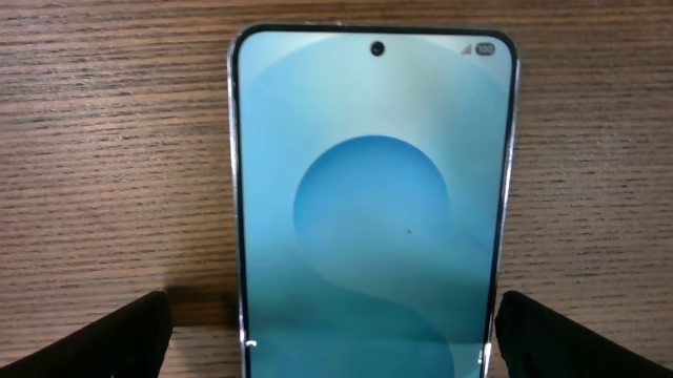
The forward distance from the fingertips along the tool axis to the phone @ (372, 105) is 15 mm.
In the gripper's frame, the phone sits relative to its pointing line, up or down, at 54 mm up.
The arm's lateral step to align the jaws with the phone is 10 mm to the right.
